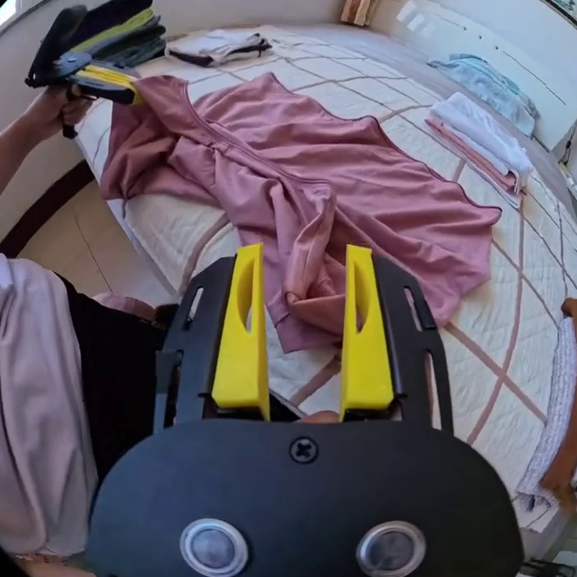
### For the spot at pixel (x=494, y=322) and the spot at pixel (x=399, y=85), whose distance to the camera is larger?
The spot at pixel (x=399, y=85)

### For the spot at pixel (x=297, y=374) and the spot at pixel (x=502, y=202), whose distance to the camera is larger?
The spot at pixel (x=502, y=202)

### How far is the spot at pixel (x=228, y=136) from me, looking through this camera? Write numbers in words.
Thirty-three centimetres

